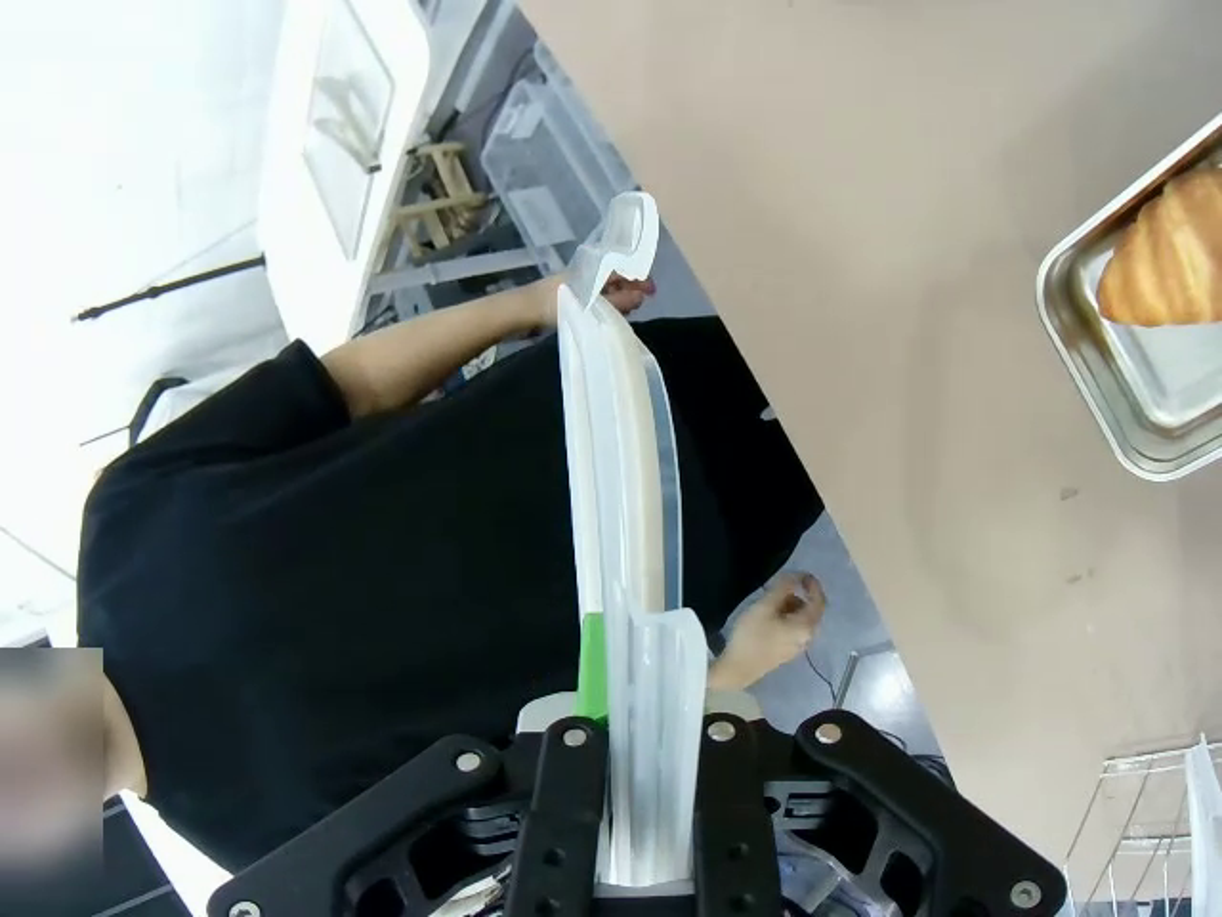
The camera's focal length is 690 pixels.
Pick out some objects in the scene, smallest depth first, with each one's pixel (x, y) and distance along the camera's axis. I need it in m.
1. croissant: [1165, 270], 0.235 m
2. metal tray: [1156, 394], 0.289 m
3. white table: [317, 291], 1.319 m

